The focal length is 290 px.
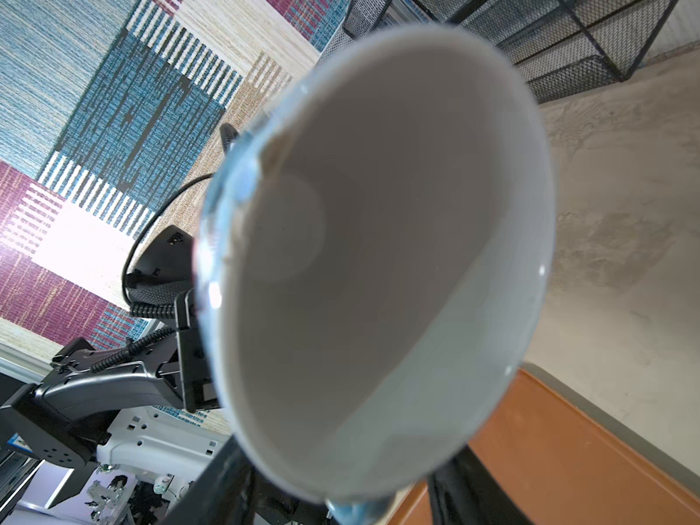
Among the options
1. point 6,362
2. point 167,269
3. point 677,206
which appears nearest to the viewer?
point 167,269

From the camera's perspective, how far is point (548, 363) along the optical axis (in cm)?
31.4

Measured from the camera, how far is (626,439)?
9.32 inches

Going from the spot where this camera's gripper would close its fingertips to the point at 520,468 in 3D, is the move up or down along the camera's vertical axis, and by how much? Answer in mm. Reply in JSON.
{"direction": "down", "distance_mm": 132}

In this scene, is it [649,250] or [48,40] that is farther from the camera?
[48,40]

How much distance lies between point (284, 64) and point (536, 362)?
66.9 centimetres

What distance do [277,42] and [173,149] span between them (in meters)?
0.302

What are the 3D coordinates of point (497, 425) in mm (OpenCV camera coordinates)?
(158, 163, 322)

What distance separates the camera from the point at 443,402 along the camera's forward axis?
0.254 feet

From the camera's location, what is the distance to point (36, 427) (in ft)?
1.007

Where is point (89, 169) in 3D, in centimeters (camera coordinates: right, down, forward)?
(-52.2, -17.4, 57.8)

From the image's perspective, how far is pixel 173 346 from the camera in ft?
0.959

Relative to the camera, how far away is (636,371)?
0.828 ft

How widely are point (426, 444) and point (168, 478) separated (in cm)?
45.6

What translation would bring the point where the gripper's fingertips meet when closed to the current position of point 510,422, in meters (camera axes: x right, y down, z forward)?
(0.169, 0.106, 0.217)

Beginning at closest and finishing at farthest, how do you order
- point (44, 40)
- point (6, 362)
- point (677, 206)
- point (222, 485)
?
point (222, 485) → point (677, 206) → point (44, 40) → point (6, 362)

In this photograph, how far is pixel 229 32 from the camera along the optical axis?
0.583 m

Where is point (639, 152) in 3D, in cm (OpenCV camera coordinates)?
(34.0, -12.1, 35.1)

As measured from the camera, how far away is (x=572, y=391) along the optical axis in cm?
28.3

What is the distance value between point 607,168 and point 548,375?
0.260 meters

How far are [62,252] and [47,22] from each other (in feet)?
1.302

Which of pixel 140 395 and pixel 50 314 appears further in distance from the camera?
pixel 50 314

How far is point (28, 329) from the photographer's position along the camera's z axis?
24.18 inches

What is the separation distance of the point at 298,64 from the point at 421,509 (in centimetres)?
74.5

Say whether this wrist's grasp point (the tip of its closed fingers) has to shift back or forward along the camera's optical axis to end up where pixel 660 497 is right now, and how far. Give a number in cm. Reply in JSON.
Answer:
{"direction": "forward", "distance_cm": 11.1}

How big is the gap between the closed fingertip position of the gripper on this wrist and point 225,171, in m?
0.081

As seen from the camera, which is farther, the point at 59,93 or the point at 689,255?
the point at 59,93
